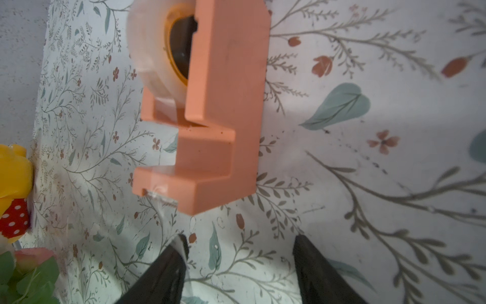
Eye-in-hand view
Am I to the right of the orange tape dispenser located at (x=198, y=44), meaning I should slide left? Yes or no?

Yes

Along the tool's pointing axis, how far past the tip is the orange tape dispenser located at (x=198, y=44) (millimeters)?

~16 millimetres

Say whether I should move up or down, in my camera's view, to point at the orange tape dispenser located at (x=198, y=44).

Up

